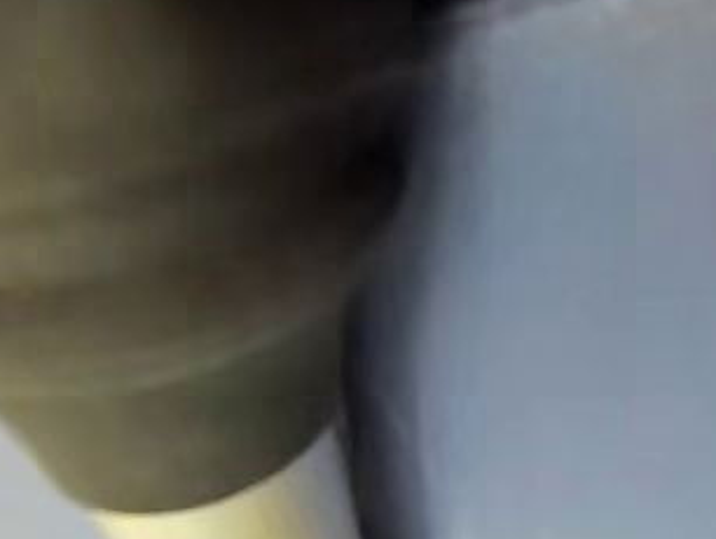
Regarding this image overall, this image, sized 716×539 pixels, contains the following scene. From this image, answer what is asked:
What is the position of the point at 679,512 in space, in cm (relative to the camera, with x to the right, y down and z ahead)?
(4.0, 3.0, 7.9)

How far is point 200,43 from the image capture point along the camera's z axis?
49 mm

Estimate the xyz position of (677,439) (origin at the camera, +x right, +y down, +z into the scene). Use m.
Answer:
(0.036, 0.019, 0.074)

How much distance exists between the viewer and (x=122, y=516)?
0.249 feet

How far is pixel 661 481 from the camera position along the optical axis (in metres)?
0.078

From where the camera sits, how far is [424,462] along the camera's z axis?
0.308 ft

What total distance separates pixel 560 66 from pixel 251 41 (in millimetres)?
26

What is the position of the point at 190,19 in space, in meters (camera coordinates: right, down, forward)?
(-0.010, -0.015, 0.049)

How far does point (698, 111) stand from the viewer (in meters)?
0.056

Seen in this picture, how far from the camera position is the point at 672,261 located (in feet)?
0.211

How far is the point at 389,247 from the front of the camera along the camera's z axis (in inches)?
3.09

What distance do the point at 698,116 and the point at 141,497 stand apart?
0.063 meters

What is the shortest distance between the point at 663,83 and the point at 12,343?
2.20 inches

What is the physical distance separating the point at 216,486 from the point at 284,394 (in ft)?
0.040

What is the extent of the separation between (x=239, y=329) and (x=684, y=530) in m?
0.061

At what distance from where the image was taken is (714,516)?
77 millimetres

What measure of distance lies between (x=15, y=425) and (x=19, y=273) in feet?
0.073

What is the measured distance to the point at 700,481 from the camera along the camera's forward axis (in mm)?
76
